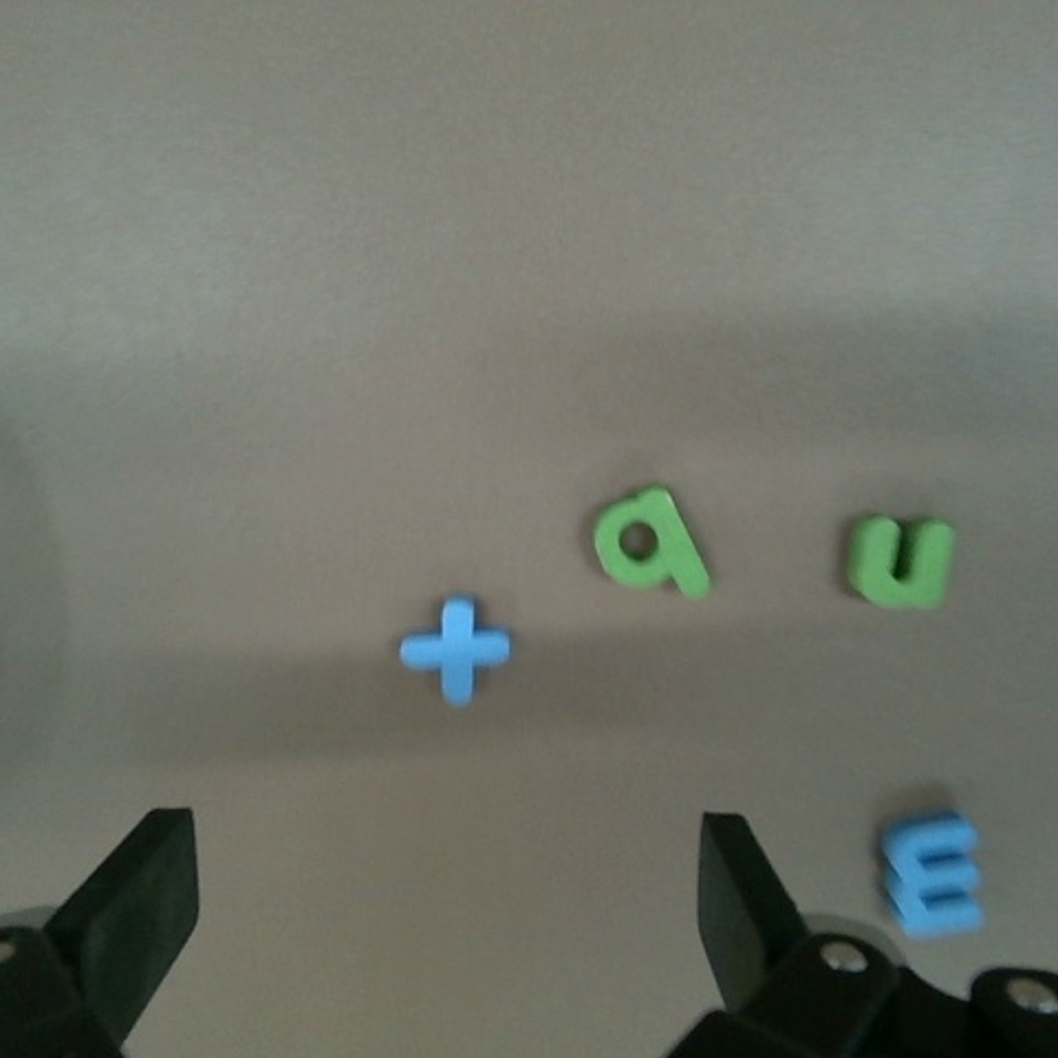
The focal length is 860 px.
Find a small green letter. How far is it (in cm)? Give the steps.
Position in the image: (666, 556)
Opposite edges: (609, 574), (688, 536)
Apparent size = sqrt((688 - 609)**2 + (574 - 536)**2) = 88 px
True size ~ 2.3 cm
Distance from the camera = focal length * true size / apparent size = 860 * 2.3 / 88 = 22.5 cm
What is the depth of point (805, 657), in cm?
24.3
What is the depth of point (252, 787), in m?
0.26
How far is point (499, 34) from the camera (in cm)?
20.5
